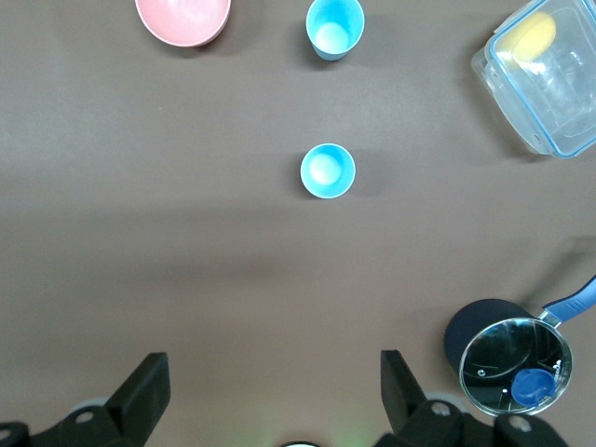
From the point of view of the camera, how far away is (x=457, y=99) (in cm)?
56.2

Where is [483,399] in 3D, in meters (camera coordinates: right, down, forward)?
(0.293, 0.279, 0.570)

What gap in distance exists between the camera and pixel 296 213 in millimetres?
607

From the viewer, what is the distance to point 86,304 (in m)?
0.653

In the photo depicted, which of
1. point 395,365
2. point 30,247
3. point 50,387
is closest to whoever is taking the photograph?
point 395,365

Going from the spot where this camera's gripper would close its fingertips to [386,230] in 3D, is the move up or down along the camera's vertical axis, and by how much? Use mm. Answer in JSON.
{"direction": "up", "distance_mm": 50}

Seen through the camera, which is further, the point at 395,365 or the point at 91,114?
the point at 91,114

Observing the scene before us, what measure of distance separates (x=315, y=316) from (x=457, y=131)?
0.390 meters

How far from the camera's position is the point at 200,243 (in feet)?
2.045

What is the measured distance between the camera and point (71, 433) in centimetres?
9.7

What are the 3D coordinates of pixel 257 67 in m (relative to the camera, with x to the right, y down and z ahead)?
(-0.067, -0.247, 0.564)

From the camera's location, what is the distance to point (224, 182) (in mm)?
601

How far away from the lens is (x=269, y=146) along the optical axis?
0.588 meters

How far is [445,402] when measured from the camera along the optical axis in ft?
0.354

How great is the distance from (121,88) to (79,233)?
259 mm

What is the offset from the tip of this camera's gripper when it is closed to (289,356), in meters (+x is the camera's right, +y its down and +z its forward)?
(-0.010, 0.181, 0.495)

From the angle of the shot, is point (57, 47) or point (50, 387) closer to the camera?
point (57, 47)

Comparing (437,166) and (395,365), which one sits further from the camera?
(437,166)

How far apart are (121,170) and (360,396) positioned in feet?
1.926

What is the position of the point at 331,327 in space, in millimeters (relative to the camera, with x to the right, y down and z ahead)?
(57, 183, 644)

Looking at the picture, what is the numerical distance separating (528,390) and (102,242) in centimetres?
72.2

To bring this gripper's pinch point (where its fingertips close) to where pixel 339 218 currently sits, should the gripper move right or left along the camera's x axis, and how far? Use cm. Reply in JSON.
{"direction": "right", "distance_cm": 7.6}

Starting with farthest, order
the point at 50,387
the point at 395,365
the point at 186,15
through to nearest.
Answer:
the point at 50,387 > the point at 186,15 > the point at 395,365

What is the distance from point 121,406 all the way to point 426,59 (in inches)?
23.41

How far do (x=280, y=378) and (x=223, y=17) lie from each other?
613mm

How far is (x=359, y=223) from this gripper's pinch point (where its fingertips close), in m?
0.461

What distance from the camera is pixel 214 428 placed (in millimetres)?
695
